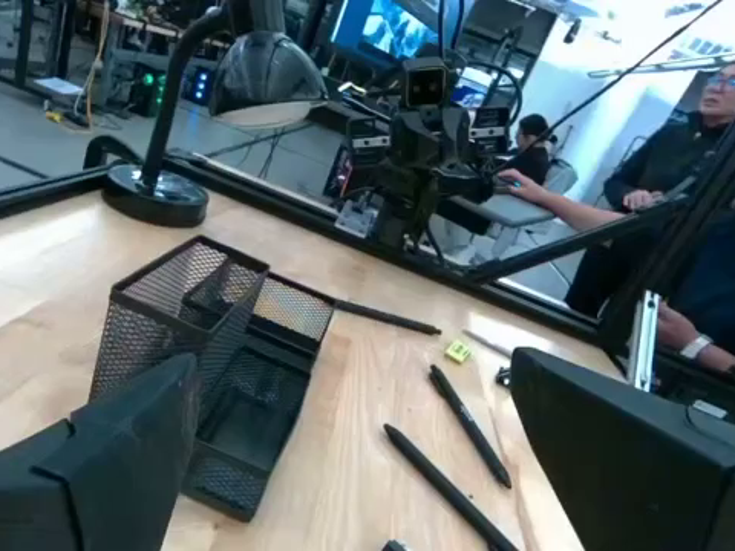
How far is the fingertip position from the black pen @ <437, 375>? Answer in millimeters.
382mm
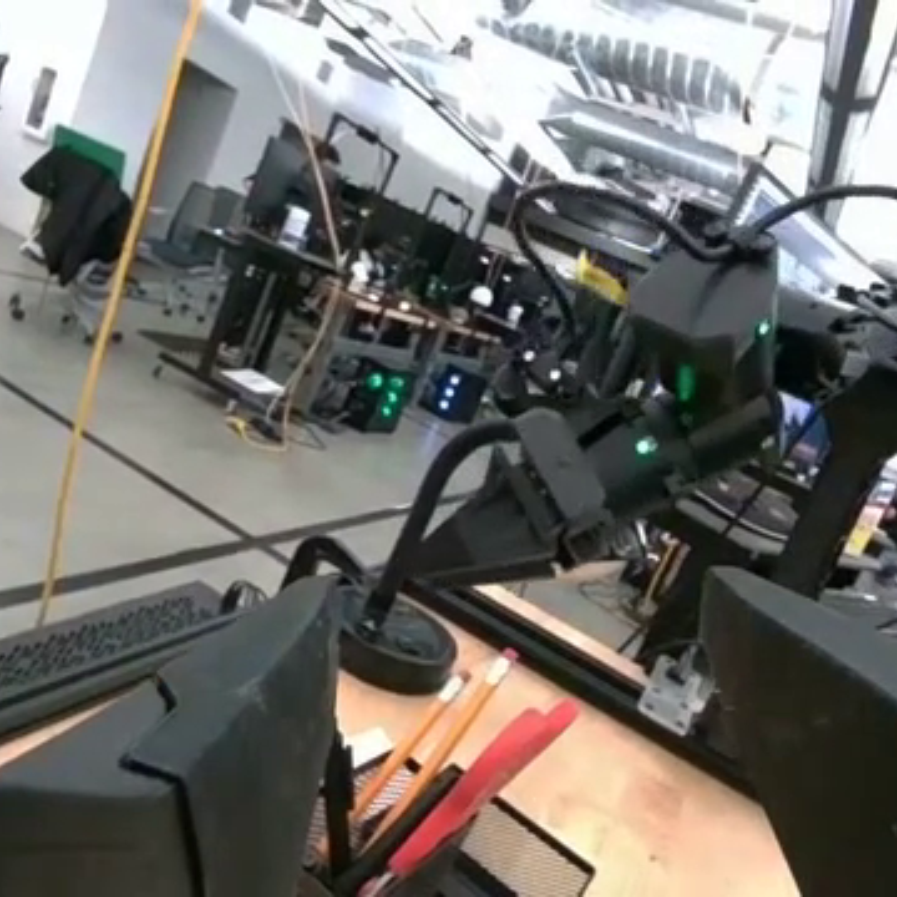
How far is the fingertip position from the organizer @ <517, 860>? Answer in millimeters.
418mm
